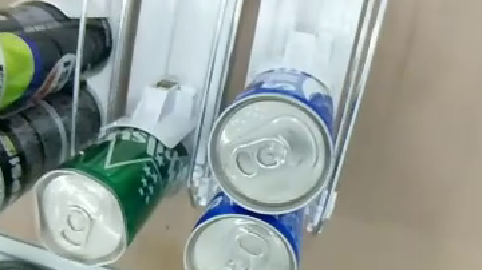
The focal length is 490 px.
From the viewpoint of someone looking back toward the camera, is the green can seen at x=97, y=201 on their left or right?
A. left B. right
=> B. right
To drag a cursor across this photo from the green can seen at x=97, y=201 to the blue-and-white can seen at x=243, y=253, which way would you move the mouse, right or left?
A. left B. right
=> B. right
